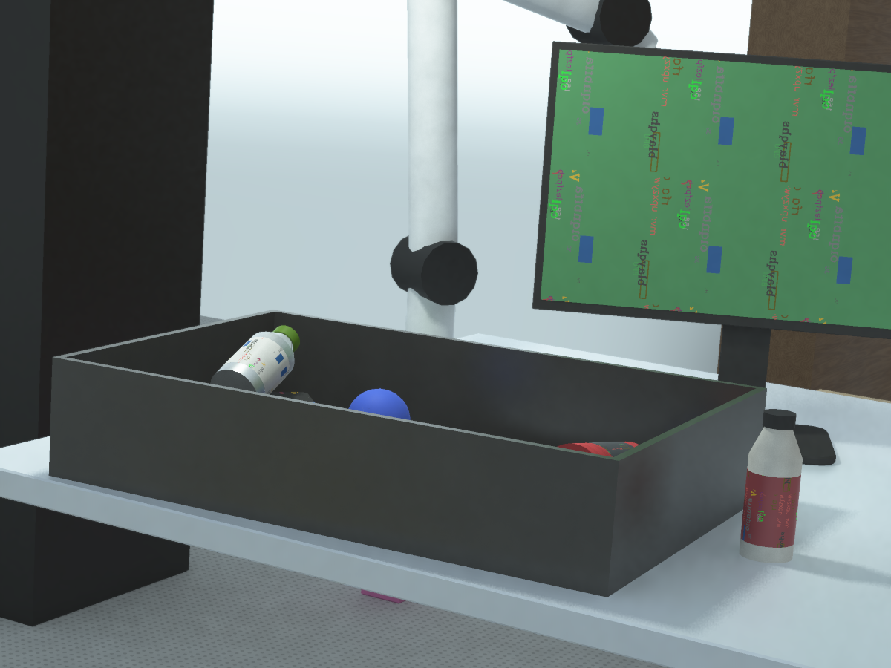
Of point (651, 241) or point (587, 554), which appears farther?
point (651, 241)

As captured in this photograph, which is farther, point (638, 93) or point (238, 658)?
point (238, 658)

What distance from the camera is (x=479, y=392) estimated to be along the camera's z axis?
2100 mm

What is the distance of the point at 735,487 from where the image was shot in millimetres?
1906

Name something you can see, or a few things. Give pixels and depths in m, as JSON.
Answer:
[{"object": "monitor", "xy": [719, 197], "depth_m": 2.192}]

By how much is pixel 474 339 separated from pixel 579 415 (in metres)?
0.750

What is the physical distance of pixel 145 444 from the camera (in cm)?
183.1

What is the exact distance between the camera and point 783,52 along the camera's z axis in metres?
4.038

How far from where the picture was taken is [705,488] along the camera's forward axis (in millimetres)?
1820

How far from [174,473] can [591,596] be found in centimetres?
43.9

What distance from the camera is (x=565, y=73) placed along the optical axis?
2.189 metres

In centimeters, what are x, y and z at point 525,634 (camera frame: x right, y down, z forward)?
(17.5, 65.8, 417.5)

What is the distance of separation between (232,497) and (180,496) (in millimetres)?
59

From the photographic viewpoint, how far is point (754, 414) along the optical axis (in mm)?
1928

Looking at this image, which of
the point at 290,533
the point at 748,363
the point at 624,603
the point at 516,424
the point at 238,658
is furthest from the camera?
the point at 238,658

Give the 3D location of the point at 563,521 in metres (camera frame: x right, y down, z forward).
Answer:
(0.101, 0.161, 1.635)

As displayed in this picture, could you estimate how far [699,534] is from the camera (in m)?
1.824

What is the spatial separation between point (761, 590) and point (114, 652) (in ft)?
8.043
